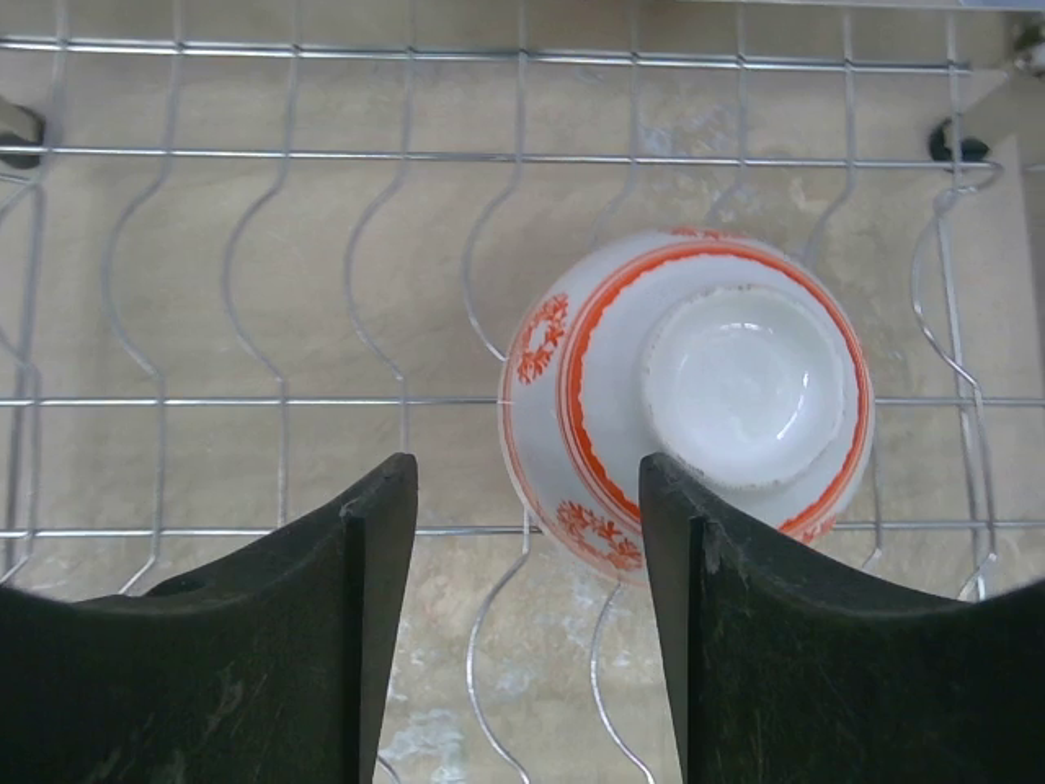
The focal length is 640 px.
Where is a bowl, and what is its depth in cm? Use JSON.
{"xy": [688, 343], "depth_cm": 13.6}
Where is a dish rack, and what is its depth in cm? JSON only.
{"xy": [724, 159], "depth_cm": 26.6}
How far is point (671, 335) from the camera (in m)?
0.14
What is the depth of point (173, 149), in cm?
25.5
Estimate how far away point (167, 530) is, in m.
0.24
